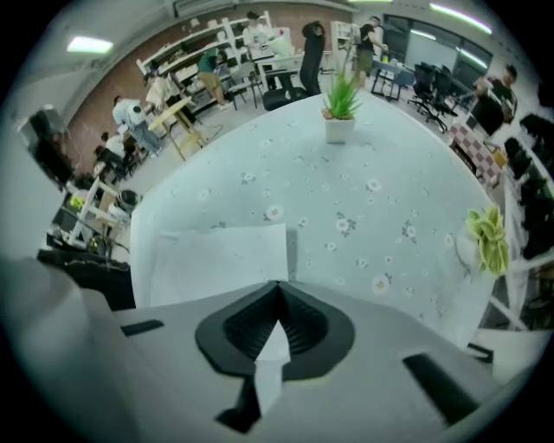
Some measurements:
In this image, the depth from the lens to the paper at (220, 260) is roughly 6.3 inches.
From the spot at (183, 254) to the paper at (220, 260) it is 2.9 inches.
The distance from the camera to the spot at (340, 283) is 4.9 inches.
